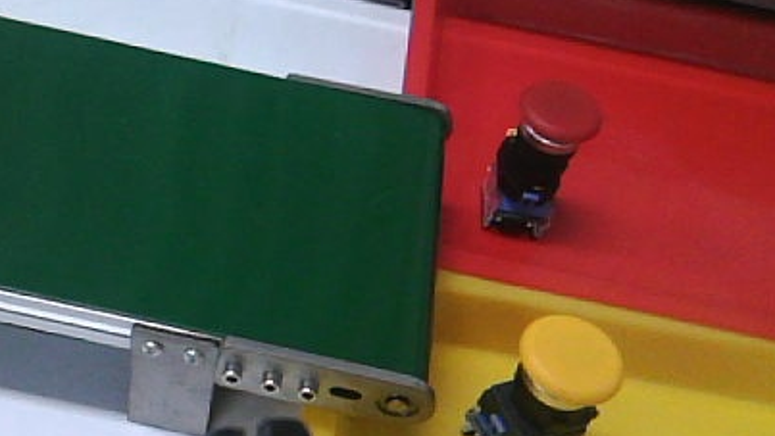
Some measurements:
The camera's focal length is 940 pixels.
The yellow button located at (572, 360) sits 34.3 centimetres from the camera.
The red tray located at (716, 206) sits 50.9 centimetres from the camera.
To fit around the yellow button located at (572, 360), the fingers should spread 3.6 centimetres.
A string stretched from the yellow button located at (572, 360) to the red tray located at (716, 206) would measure 22.1 centimetres.
